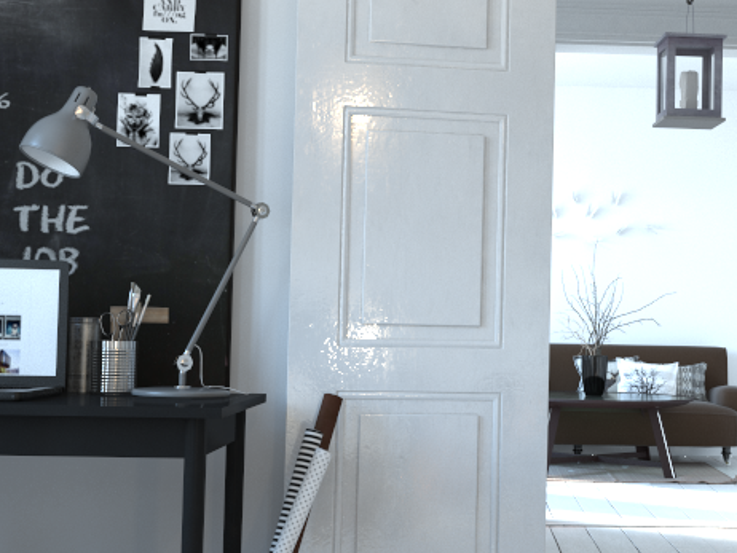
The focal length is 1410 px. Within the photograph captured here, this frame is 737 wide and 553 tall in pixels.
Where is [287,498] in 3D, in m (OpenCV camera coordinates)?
(-0.19, 0.52, 3.40)

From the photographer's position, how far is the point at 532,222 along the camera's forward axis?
363cm

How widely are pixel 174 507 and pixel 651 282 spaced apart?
738cm

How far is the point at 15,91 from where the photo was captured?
3.77 meters

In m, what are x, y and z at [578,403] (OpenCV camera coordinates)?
(1.31, 0.80, 8.76)

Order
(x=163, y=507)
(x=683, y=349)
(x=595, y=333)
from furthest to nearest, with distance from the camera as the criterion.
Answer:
(x=683, y=349) → (x=595, y=333) → (x=163, y=507)

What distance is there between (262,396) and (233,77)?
0.84 m

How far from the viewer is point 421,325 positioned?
142 inches

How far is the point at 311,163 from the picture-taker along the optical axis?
3.59 meters

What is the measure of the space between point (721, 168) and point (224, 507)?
7826mm

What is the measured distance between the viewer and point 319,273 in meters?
3.58

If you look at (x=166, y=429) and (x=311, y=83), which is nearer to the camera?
(x=166, y=429)

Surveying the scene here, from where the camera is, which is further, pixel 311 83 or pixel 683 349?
pixel 683 349

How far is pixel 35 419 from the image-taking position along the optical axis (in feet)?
10.0

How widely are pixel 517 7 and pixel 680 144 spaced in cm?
728

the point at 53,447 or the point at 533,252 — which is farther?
the point at 533,252

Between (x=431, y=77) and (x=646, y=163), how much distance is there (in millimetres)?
7314

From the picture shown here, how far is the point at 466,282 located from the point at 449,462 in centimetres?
46

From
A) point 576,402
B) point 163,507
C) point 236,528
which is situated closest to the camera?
point 236,528

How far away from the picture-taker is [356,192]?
142 inches

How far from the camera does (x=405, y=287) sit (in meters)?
3.60

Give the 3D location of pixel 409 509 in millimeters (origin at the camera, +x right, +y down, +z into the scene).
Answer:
(104, 587, 3584)

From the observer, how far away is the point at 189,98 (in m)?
3.73
